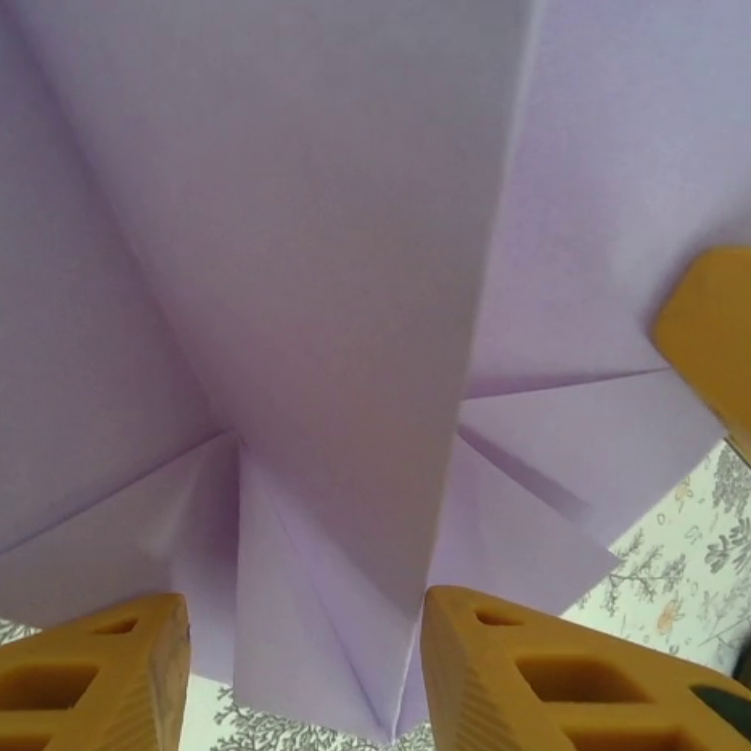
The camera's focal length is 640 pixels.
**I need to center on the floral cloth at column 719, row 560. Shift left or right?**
I'd say right.

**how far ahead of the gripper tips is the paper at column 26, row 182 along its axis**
It's 14 mm.

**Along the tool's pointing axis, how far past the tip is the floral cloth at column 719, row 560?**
158 mm in the pointing direction.

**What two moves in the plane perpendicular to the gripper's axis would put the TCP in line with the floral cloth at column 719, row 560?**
You'd move 192 mm to the right and 124 mm down.

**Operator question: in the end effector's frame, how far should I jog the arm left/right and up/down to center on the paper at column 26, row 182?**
Aligning the claw with the paper at column 26, row 182 in the gripper frame takes 36 mm to the left and 60 mm up.

